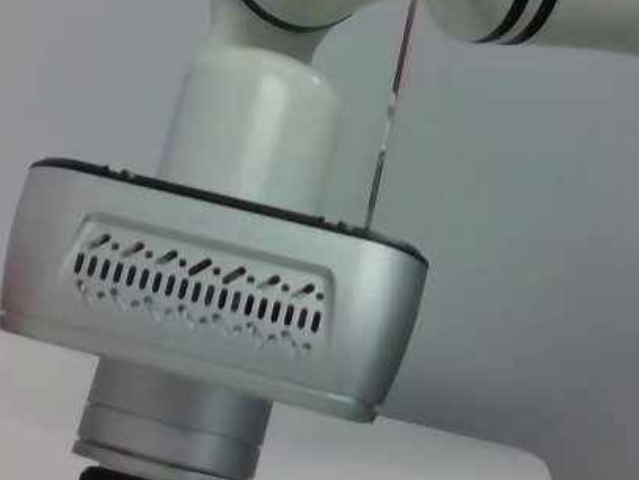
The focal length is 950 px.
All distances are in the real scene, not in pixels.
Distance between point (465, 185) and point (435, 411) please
21.6 cm
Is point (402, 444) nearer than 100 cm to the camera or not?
yes
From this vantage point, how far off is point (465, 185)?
Depth: 87.8 cm.
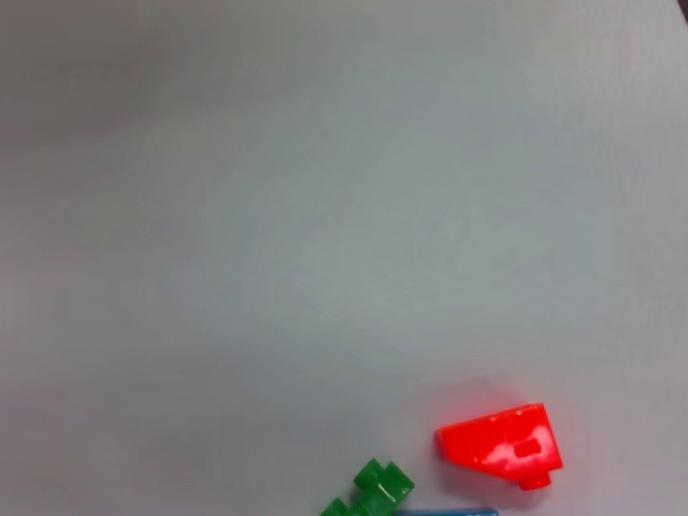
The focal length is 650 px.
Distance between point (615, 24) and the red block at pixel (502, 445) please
15.4 cm
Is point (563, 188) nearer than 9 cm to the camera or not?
no
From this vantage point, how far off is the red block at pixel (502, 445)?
Depth: 19.0 cm.
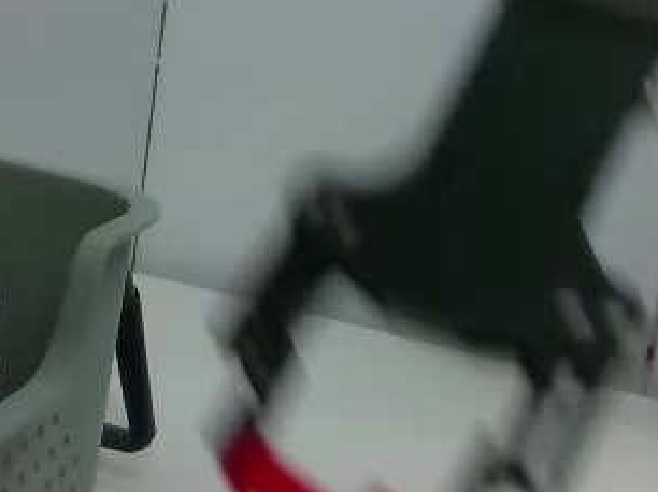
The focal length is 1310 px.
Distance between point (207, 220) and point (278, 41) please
14.9 cm
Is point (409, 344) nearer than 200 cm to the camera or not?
yes
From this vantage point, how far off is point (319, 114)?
Depth: 97.2 cm.
